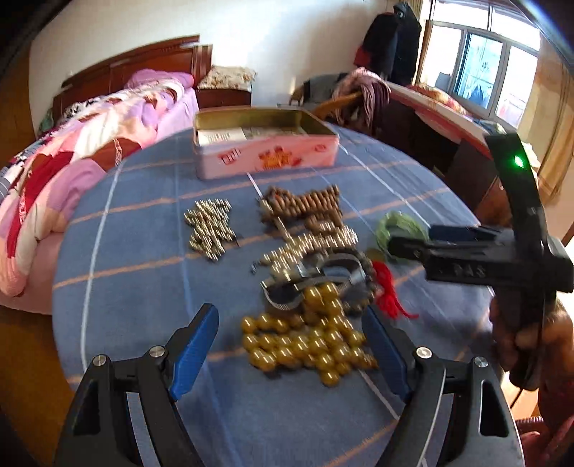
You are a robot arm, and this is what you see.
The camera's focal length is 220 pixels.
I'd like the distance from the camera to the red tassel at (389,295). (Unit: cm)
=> 15.8 cm
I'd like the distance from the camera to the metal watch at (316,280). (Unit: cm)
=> 13.9 cm
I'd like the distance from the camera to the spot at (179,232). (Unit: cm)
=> 18.7 cm
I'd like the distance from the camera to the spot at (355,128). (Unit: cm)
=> 112.5 cm
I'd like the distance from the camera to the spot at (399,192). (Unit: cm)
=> 28.2 cm
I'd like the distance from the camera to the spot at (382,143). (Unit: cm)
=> 39.8 cm
